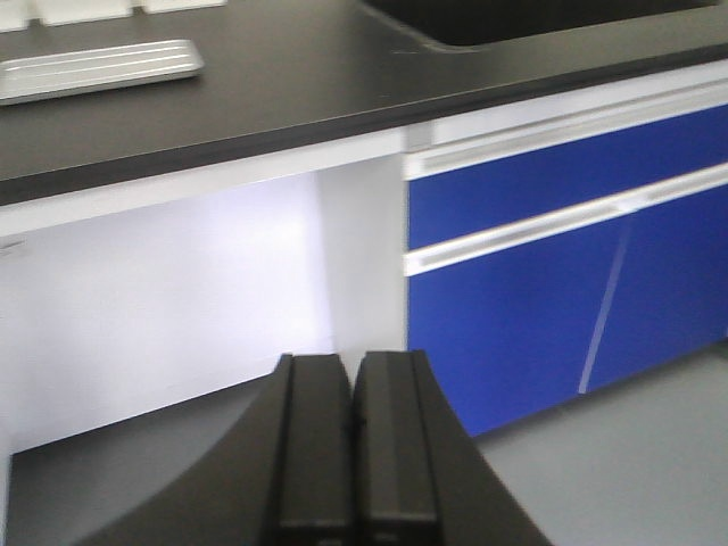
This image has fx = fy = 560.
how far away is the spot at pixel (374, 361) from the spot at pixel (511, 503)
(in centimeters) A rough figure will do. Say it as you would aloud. Four centimetres
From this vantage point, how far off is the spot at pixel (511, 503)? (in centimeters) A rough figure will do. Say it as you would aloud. Eight centimetres
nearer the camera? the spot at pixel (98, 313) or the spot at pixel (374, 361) The spot at pixel (374, 361)
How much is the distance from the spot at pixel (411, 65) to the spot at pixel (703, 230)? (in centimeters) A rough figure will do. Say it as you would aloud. Sixty-one centimetres
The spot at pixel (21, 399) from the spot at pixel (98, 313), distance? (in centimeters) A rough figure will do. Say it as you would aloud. Twenty-five centimetres
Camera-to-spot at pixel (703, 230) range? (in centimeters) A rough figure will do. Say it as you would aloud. Ninety-four centimetres
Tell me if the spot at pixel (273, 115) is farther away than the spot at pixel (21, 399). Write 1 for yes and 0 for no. 0
